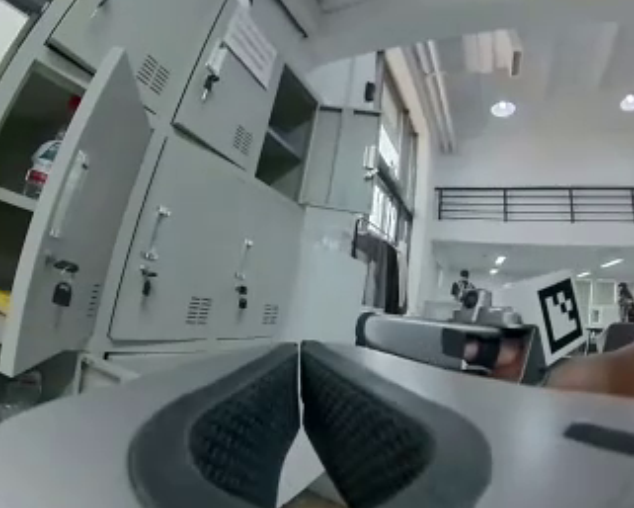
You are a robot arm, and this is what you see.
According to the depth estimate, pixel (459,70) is 158.2 in from the camera.
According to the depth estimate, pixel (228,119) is 27.2 in from the camera.
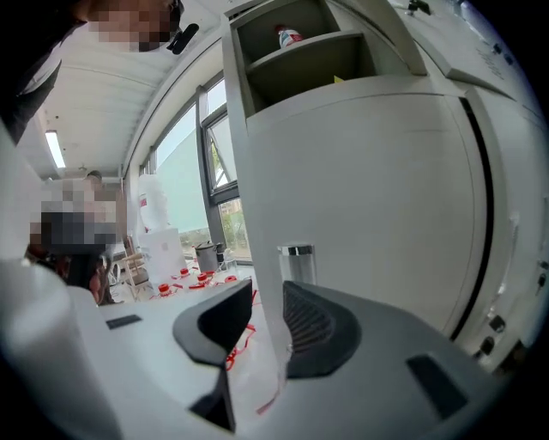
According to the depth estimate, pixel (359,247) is 4.5 in from the camera.
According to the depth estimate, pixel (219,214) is 51.2 in from the camera.
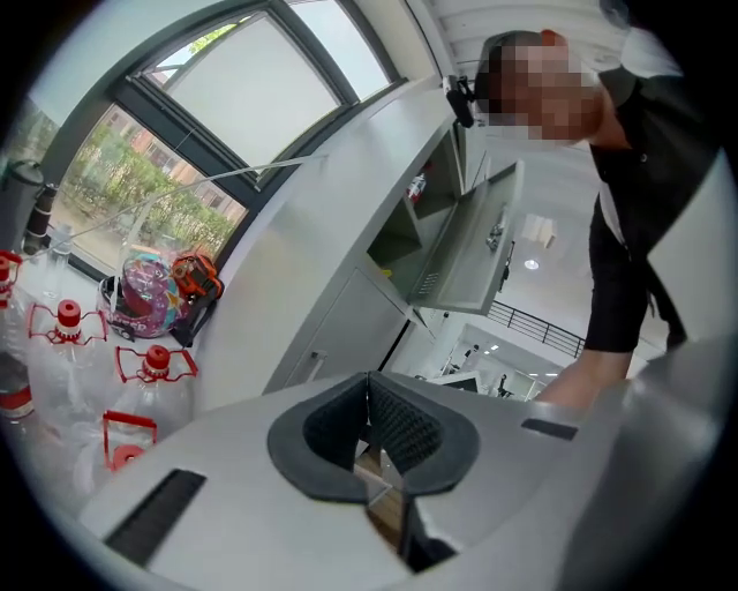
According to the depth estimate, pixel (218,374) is 11.7 in from the camera.
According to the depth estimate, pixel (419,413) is 2.5 in from the camera.
